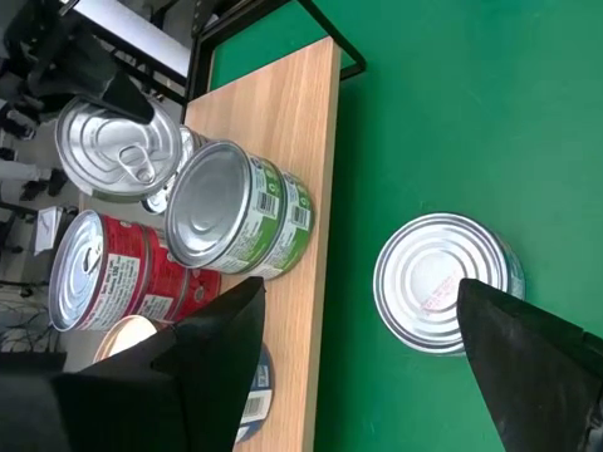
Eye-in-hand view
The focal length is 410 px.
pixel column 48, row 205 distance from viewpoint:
305 centimetres
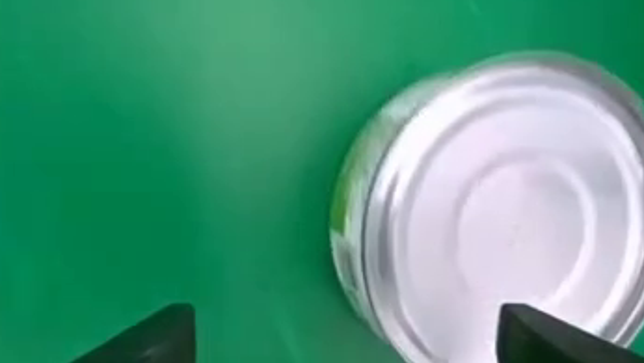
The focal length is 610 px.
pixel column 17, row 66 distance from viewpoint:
15 centimetres
